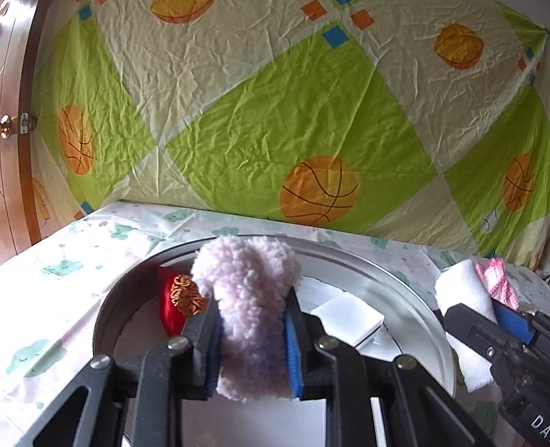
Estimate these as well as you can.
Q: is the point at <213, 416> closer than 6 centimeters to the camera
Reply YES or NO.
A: NO
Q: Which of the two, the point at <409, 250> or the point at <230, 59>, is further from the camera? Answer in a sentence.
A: For the point at <409, 250> versus the point at <230, 59>, the deeper object is the point at <409, 250>.
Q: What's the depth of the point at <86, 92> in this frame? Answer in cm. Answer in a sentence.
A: Measured from the camera, the point at <86, 92> is 39.9 centimeters away.
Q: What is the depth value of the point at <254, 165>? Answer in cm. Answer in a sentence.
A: The distance between the camera and the point at <254, 165> comes out to 45.9 centimeters.
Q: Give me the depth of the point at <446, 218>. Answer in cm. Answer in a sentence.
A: The point at <446, 218> is at a depth of 50.1 centimeters.
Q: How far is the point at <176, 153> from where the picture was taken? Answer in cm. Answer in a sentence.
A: Along the camera's viewing axis, the point at <176, 153> is 45.6 centimeters out.
